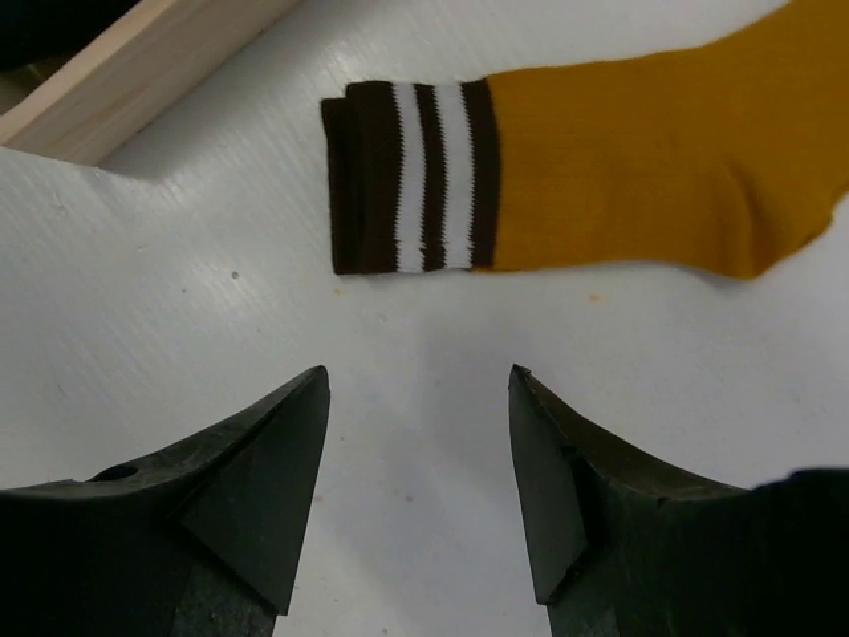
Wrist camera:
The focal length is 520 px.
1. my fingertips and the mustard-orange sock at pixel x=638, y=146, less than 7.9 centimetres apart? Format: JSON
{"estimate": false}
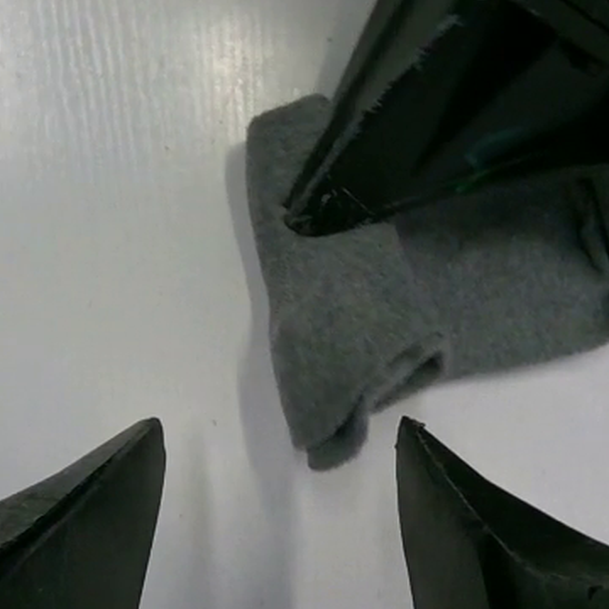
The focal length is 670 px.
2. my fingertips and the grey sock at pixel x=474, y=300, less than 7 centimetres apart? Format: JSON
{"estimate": false}
